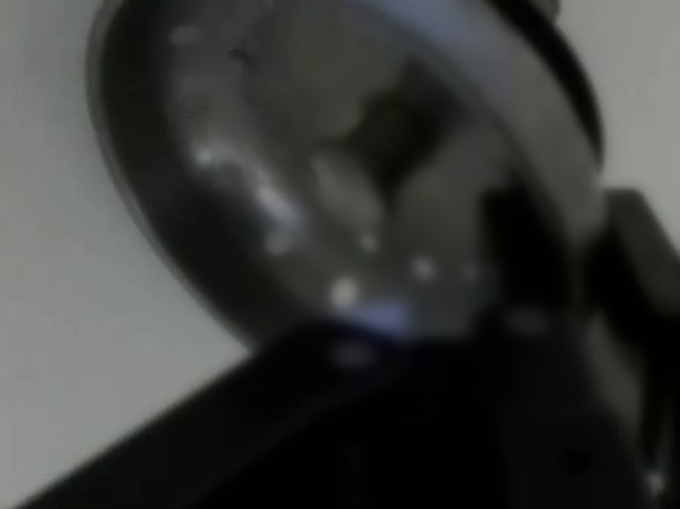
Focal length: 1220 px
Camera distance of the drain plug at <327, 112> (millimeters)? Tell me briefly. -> 172 millimetres.
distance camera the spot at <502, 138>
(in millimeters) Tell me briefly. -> 146 millimetres from the camera.
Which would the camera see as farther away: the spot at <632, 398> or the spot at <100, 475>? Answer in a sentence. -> It would be the spot at <632, 398>.
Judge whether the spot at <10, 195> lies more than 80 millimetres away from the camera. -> Yes
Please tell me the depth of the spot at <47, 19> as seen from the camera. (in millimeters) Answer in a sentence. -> I'd say 185 millimetres.
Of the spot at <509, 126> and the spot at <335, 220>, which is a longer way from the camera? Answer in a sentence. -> That's the spot at <335, 220>.
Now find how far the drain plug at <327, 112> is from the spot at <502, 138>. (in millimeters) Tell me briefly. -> Just about 34 millimetres.
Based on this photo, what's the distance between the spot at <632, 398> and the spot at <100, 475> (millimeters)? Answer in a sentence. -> It comes to 69 millimetres.
